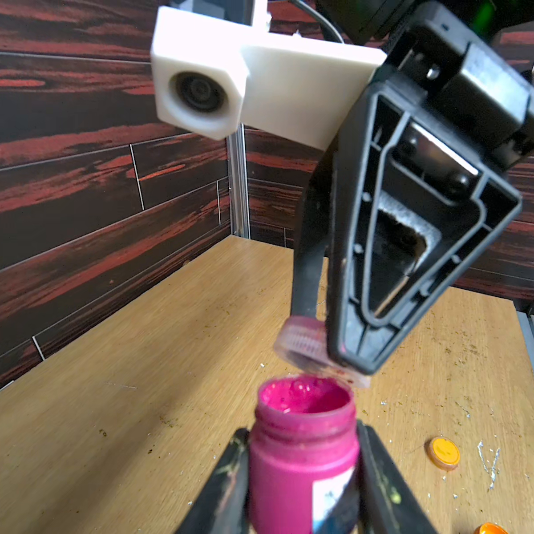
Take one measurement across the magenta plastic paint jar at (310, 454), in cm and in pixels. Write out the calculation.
Actual size: about 2.8 cm
Edge pixels: (249, 454), (358, 455)
Apparent size = sqrt((358 - 249)^2 + (455 - 454)^2) = 109 px
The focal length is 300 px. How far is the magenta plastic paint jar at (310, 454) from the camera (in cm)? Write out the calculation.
Distance from the camera = focal length * actual size / apparent size = 300 * 2.8 / 109 = 7.7 cm
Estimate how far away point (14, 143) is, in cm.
36.2
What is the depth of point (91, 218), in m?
0.471
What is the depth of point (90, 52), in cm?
41.3
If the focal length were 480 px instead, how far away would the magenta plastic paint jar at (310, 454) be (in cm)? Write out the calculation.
Distance from the camera = focal length * actual size / apparent size = 480 * 2.8 / 109 = 12.3 cm
